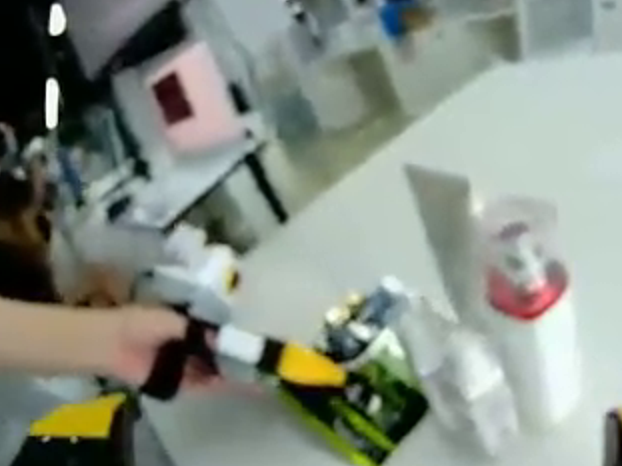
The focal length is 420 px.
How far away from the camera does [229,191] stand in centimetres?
208.0

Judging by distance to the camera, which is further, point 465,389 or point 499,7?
point 499,7

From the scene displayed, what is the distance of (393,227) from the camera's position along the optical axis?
1.903 ft

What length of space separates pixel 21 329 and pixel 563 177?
2.037ft

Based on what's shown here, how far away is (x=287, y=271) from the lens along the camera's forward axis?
61.4cm

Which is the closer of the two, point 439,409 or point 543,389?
point 543,389

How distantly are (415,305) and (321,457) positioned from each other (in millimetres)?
169

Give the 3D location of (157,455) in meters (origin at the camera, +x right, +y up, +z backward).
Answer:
(-0.180, -0.250, -0.413)

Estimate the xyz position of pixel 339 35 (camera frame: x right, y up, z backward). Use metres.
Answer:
(0.204, 1.643, -3.255)

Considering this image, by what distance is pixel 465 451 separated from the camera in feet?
0.847

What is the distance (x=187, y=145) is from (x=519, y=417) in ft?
2.953

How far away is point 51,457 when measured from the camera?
75 mm

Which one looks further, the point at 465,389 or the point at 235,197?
the point at 235,197

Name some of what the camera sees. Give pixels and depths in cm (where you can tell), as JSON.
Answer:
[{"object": "red-capped bottle", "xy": [529, 329], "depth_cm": 19.0}, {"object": "packet", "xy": [369, 399], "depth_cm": 32.0}, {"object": "tube", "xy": [443, 227], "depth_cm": 23.2}, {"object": "small clear bottle", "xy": [467, 387]}]

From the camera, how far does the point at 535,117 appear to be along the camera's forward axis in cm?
66.8

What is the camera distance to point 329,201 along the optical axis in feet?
2.507

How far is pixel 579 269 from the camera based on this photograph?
0.342 meters

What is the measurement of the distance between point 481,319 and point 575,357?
67 mm
